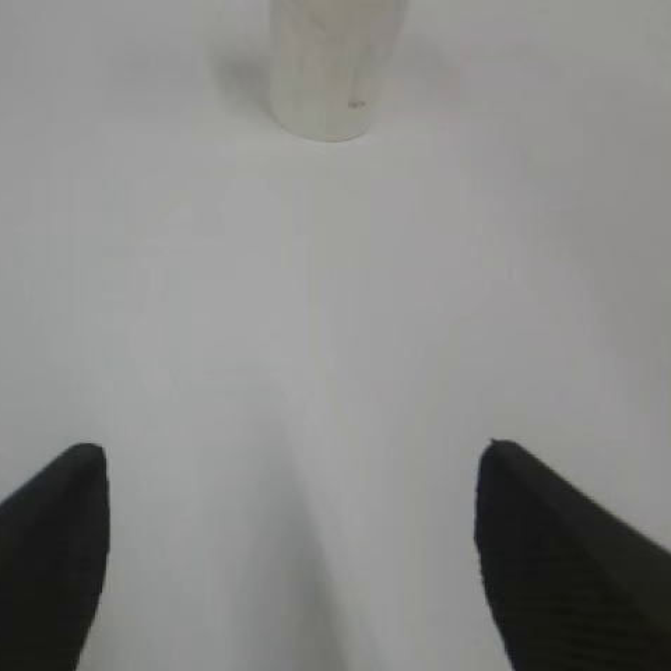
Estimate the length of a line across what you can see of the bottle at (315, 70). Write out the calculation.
Physical size ≈ 5.2 cm
Edge pixels: (270, 70), (383, 70)
Size in the image = 383 - 270 = 113 px
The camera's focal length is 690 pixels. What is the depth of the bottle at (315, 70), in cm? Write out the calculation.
Distance from the camera = focal length * physical size / size in the image = 690 * 5.2 / 113 = 31.8 cm
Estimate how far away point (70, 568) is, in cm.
10.1
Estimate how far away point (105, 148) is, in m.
0.31
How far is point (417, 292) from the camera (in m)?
0.27
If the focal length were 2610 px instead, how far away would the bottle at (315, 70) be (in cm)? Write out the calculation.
Distance from the camera = focal length * physical size / size in the image = 2610 * 5.2 / 113 = 120.1 cm
